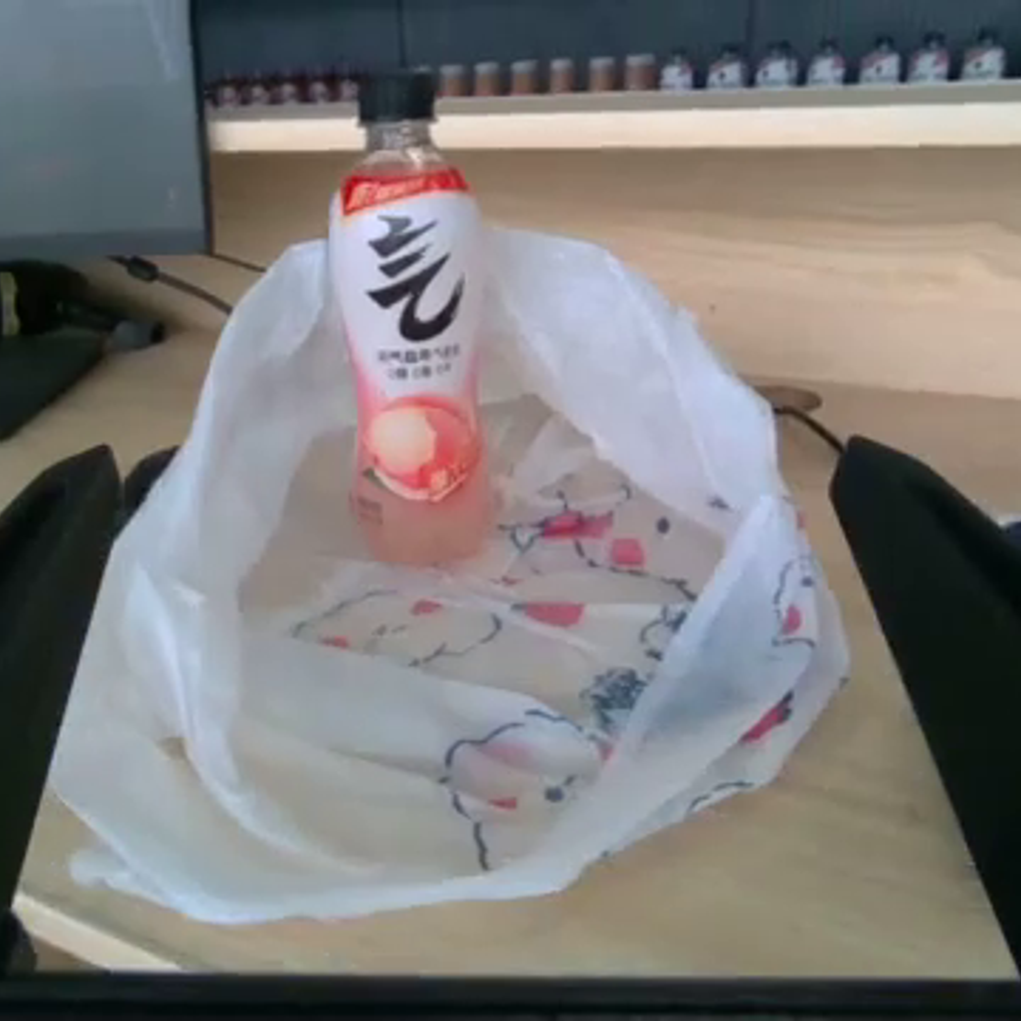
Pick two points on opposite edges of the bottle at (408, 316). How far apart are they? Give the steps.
Physical size ≈ 22.0 cm
Opposite edges: (397, 74), (421, 564)
Apparent size = √((421 - 397)² + (564 - 74)²) = 491 px
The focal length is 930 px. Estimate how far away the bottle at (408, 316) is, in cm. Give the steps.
Depth = focal length × physical size / apparent size = 930 × 22.0 / 491 = 41.7 cm
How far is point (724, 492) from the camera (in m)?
0.409
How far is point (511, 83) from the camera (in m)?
1.774
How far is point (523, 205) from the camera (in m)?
0.656
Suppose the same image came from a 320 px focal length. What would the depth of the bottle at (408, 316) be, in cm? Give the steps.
Depth = focal length × physical size / apparent size = 320 × 22.0 / 491 = 14.3 cm
